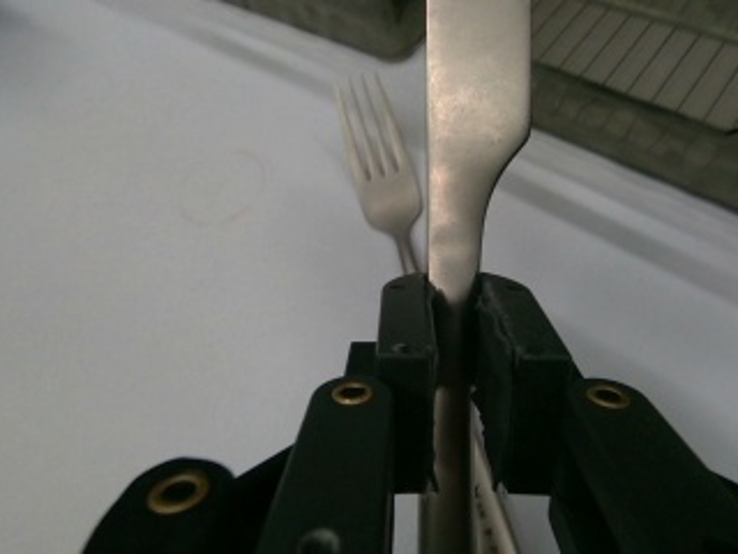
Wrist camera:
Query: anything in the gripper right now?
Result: yes, a metal table knife
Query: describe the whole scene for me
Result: A black gripper with brass-coloured rings at its joints is holding a metal table knife upright in the view. Behind it a fork lies on a plain white or pale grey surface. Dark greenish-grey items, one with a ribbed or slatted section, sit along the top edge.
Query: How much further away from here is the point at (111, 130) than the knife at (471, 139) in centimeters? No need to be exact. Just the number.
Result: 16
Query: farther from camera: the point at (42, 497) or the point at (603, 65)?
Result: point at (603, 65)
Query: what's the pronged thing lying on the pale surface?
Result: a metal fork
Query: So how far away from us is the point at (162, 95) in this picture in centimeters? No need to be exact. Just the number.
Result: 26
